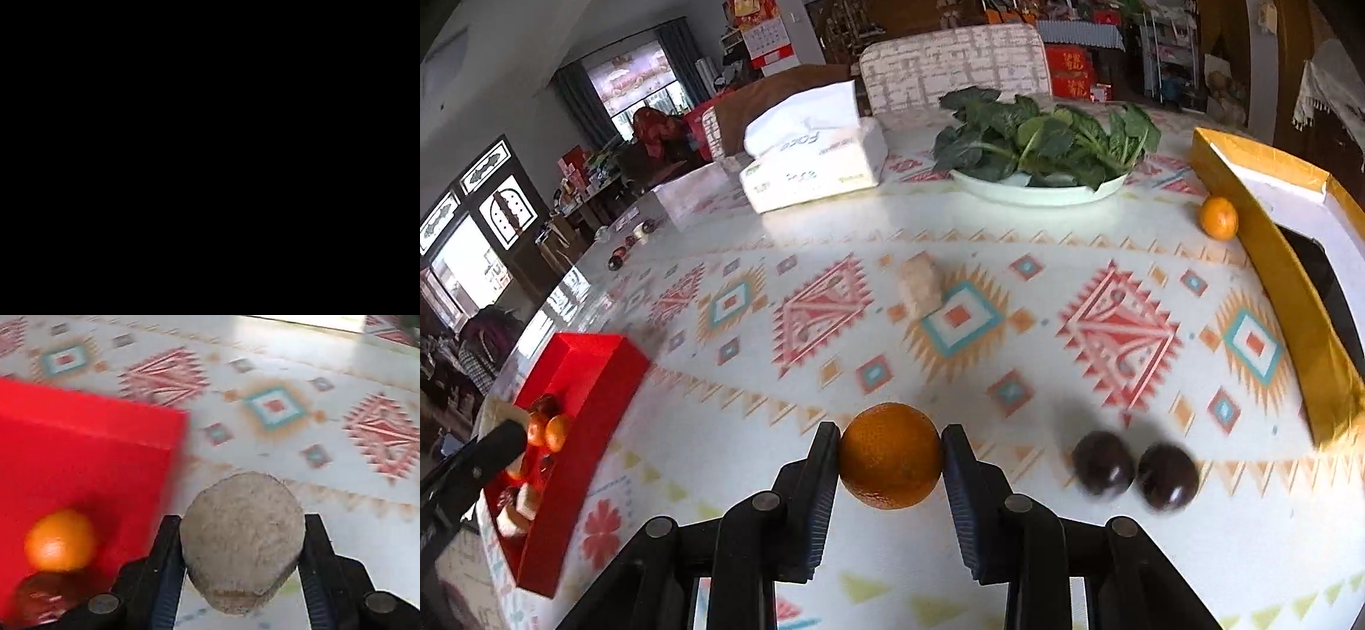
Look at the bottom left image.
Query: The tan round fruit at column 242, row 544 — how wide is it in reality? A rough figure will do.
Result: 0.04 meters
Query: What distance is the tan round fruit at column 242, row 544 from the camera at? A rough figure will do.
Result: 0.11 meters
